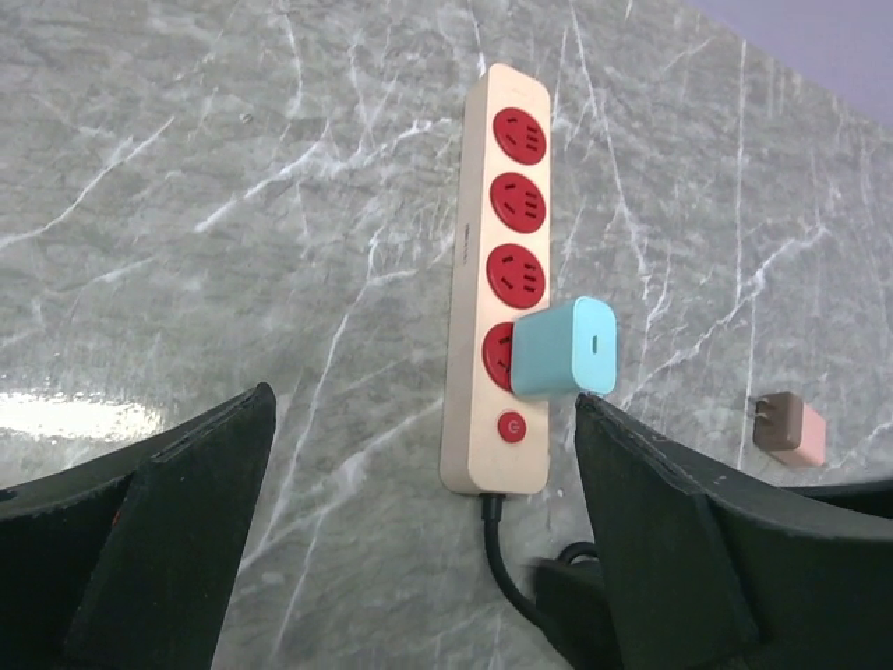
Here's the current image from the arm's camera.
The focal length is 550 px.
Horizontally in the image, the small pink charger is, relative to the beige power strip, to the right.
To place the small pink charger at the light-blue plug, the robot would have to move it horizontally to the left in the image.
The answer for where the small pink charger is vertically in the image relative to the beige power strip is down.
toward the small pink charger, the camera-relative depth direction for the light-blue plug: farther
